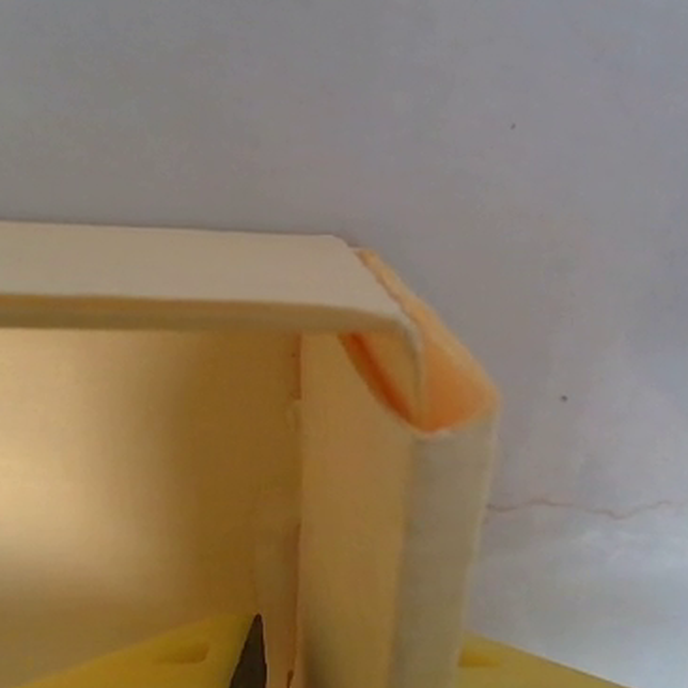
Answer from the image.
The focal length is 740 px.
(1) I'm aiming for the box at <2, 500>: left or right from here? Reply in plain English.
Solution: The side of the gripper that the box at <2, 500> is on is the left.
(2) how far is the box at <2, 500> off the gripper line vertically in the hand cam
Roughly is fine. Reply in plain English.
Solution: Relative to where the jaws point in the wrist view, the box at <2, 500> is 0.02 m up.
